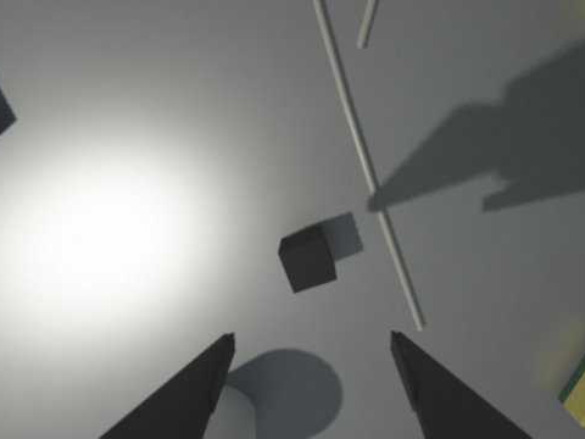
Q1. Which one is more distant from the lens: the spot at pixel (5,340) or the spot at pixel (66,81)?
A1. spot at pixel (5,340)

Q2. Does the cube at (307,260) sit beyond the 50 cm mark from the camera?
A2. No

Q3. From where this photo was taken, how far away is the spot at pixel (333,342), in cm? Digits only.
A3. 27.7

Q4. How far into the scene is the spot at pixel (39,71), counting from the camera, in cm? Digits only.
A4. 23.8

Q5. Judging from the image, how far is the cube at (307,260) from the spot at pixel (333,342), in cm? Digits only.
A5. 8.4

Q6. The spot at pixel (66,320) — depth, in cm? Digits only.
A6. 28.2

Q7. how much behind the spot at pixel (563,0) is the spot at pixel (488,378)
(Unit: cm) Digits only.
A7. 6.8

Q8. Distance from the spot at pixel (39,71) to the spot at pixel (563,0), in cm? Digits only.
A8. 31.8

